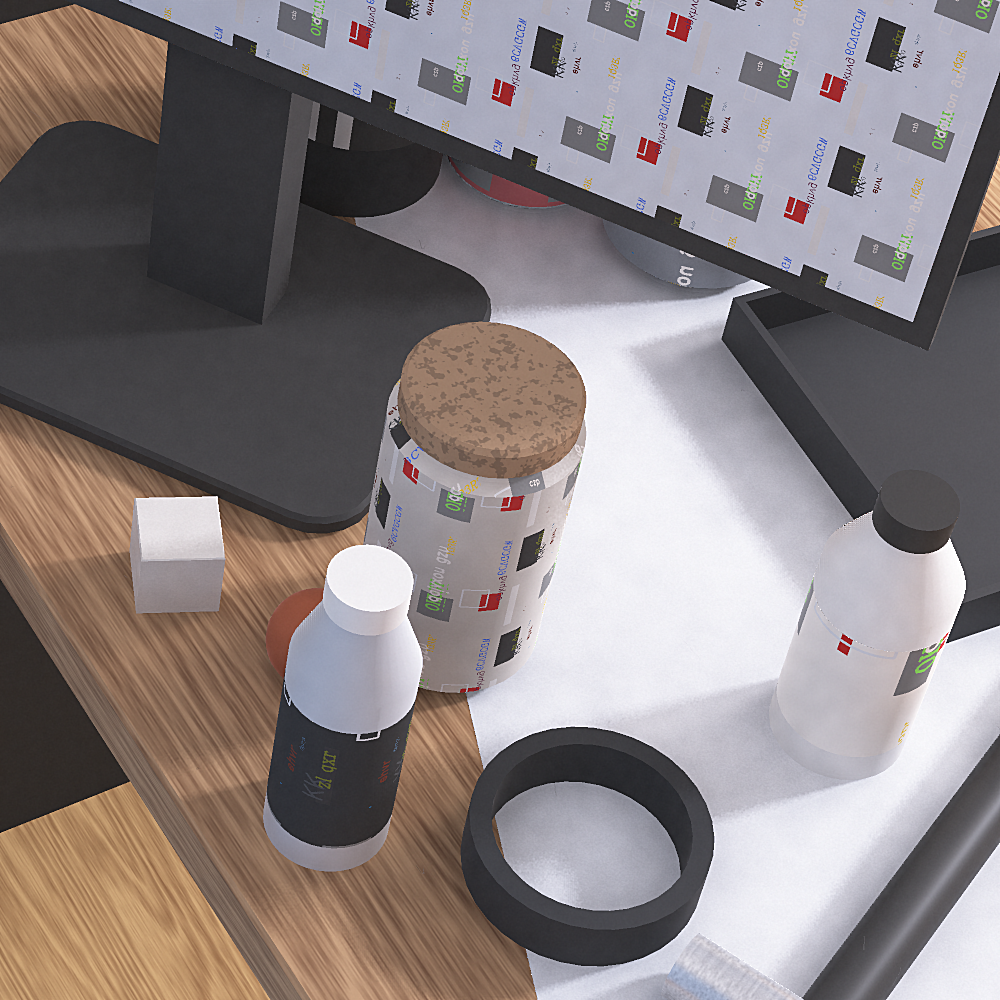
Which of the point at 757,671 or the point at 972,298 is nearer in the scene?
the point at 757,671

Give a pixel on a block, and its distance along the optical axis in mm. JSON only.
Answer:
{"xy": [177, 554], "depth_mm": 1215}

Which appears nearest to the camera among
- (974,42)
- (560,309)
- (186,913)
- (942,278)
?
(974,42)

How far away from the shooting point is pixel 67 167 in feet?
4.538

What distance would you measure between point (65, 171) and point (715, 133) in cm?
35.3

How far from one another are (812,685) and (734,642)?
0.239 feet

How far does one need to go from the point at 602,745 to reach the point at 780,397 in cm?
22.6

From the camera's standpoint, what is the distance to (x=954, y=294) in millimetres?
1424

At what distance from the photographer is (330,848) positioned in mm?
1155

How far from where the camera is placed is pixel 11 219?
135.6 centimetres

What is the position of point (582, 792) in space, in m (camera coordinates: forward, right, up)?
(1.208, 0.032, -0.113)

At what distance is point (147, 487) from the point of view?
127.9 cm

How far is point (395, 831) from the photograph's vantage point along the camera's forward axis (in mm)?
1183

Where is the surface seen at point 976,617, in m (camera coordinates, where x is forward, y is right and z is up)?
(1.283, 0.195, -0.048)

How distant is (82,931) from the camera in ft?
7.040

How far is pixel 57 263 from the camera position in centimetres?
134.2

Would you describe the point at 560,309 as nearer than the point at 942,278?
No

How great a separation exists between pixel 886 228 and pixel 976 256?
28.7 cm
